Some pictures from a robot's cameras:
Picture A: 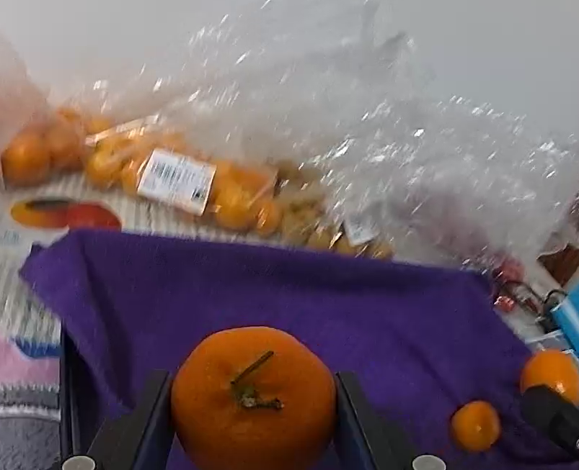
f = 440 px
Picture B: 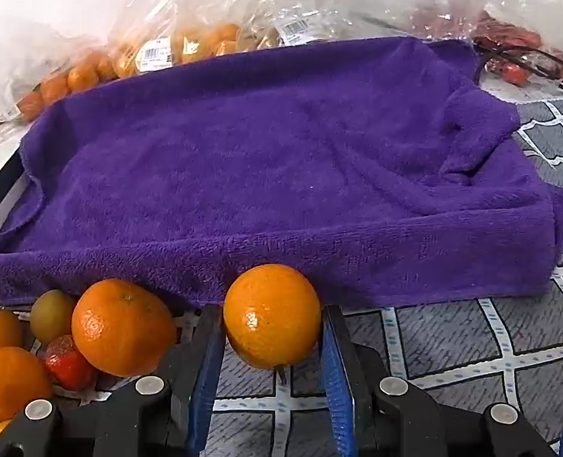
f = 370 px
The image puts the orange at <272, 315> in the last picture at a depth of 4.1 in.
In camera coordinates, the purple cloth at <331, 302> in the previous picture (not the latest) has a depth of 12.5 in.
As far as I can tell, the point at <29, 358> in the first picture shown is 7.4 in from the camera.
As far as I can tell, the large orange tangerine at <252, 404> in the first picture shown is 3.6 in from the camera.
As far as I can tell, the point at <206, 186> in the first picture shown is 13.2 in from the camera.
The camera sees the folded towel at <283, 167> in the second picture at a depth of 8.2 in.
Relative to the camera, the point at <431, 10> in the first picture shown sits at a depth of 16.1 in.
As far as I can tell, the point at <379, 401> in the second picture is 2.8 in from the camera.
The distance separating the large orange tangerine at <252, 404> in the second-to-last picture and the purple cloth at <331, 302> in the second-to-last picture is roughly 9.0 in.
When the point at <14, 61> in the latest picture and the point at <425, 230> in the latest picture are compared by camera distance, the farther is the point at <14, 61> in the latest picture.
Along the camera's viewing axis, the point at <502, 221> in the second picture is 4.7 in out.
